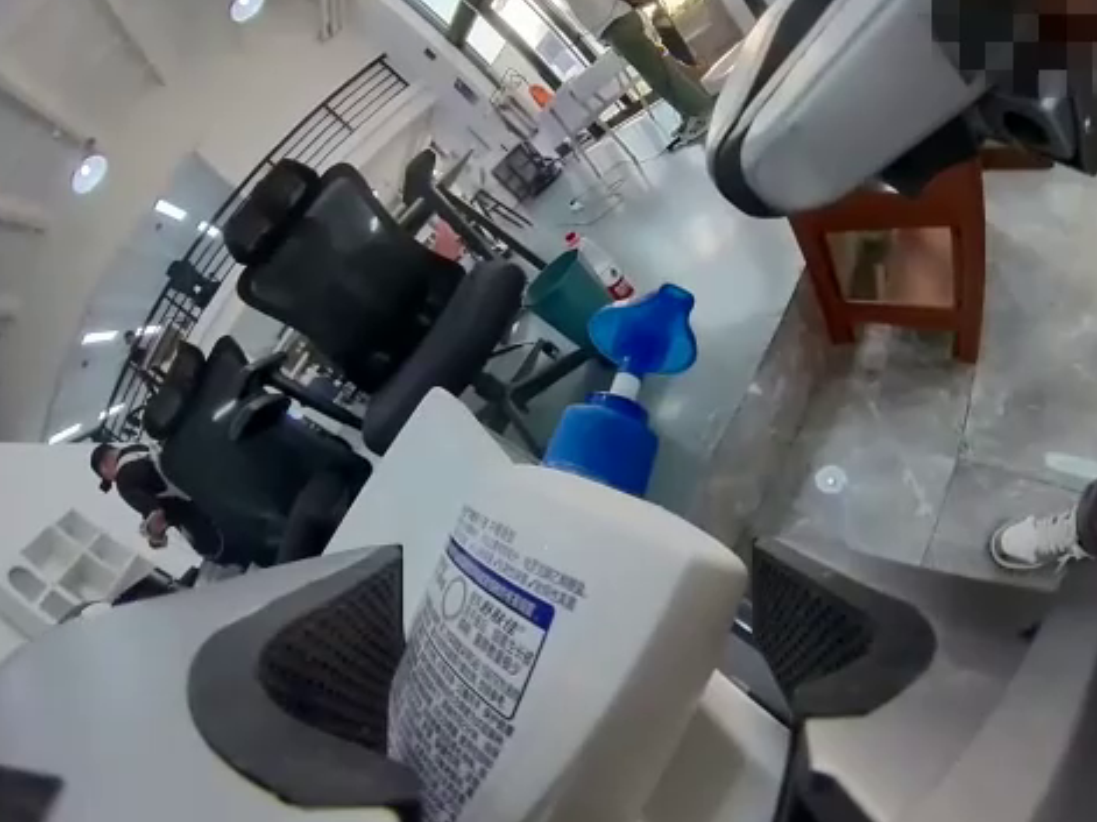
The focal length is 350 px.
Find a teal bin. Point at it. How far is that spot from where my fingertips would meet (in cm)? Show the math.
Where the fingertips would meet: pixel (606, 537), depth ≈ 11.0 cm
Teal bin: pixel (567, 292), depth ≈ 100.6 cm
Ahead = object depth − fingertip depth = 100.6 − 11.0 = 89.6 cm
Right of the fingertips ≈ -5.3 cm
Down from the fingertips ≈ -30.1 cm
Total distance = √(ahead² + right² + down²) = √(89.6² + (-5.3)² + (-30.1)²) = 94.7 cm
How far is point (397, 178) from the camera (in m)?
5.950
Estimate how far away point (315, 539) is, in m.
0.503
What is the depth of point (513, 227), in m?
4.029
